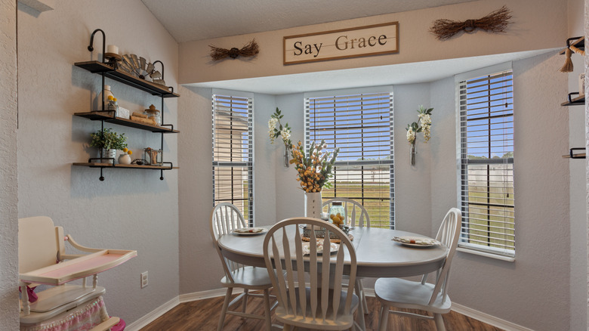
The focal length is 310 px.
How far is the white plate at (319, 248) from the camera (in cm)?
185.3
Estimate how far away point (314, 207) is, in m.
2.359
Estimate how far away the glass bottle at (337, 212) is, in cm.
230.3
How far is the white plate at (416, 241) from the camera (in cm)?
202.1
